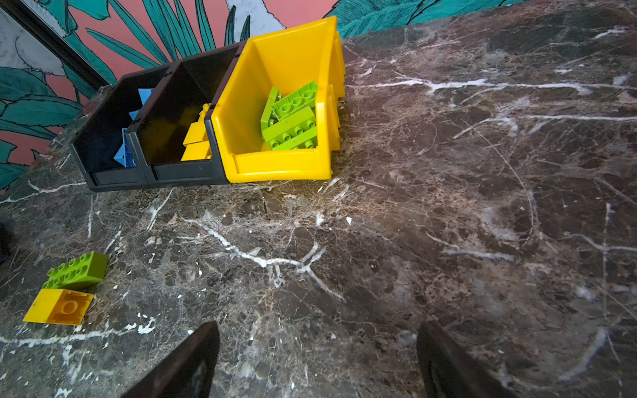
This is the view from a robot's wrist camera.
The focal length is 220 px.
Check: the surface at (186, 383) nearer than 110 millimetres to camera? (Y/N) Y
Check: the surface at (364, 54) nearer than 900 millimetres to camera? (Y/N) Y
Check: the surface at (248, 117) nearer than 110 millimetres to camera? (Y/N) N
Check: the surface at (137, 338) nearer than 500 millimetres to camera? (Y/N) Y
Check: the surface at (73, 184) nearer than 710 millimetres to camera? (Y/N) Y
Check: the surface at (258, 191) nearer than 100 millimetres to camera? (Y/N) N
